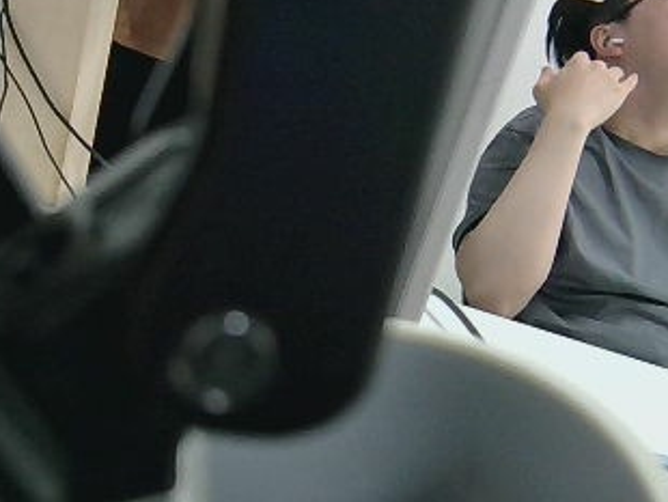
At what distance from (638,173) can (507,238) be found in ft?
0.963

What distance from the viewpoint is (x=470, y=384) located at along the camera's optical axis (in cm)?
12.5

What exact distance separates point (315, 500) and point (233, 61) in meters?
0.087

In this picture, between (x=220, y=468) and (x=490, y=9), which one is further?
(x=490, y=9)

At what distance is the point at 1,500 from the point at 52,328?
0.013m

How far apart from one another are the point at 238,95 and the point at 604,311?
137.7cm

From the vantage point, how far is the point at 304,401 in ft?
0.231

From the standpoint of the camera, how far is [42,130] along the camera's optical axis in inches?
43.69

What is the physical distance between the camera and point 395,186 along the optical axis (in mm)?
71

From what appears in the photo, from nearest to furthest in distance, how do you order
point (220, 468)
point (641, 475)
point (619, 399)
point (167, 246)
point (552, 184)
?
point (167, 246)
point (641, 475)
point (220, 468)
point (619, 399)
point (552, 184)

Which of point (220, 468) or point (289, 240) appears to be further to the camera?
point (220, 468)

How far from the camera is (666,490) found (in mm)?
103

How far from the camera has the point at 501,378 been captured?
0.122 m

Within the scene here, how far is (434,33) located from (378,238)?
0.56 inches

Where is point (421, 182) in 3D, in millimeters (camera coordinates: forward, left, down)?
(72, -6, -5)

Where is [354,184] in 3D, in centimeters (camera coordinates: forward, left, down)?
(6.8, -0.1, -0.5)

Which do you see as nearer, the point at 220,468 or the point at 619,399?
the point at 220,468

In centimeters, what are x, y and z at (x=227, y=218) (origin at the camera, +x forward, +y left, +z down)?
(6.5, 0.7, -0.2)

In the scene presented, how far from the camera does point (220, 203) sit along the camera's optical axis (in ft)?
0.213

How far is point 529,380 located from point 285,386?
5.7cm

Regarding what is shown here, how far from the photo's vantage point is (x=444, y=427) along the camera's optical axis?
12.8 centimetres

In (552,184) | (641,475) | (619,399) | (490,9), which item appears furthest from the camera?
(552,184)

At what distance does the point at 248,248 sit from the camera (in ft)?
0.217
